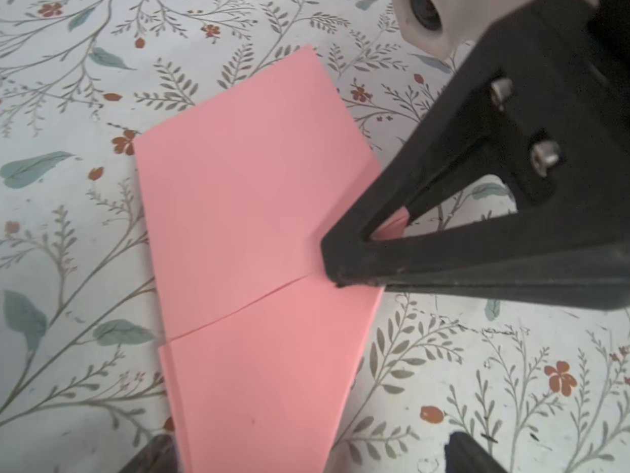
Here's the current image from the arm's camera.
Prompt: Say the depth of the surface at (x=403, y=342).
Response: That's 5.7 inches.

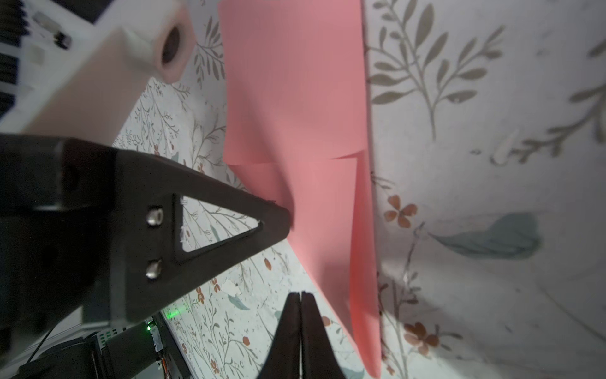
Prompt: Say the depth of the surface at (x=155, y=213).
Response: That's 3.5 inches.

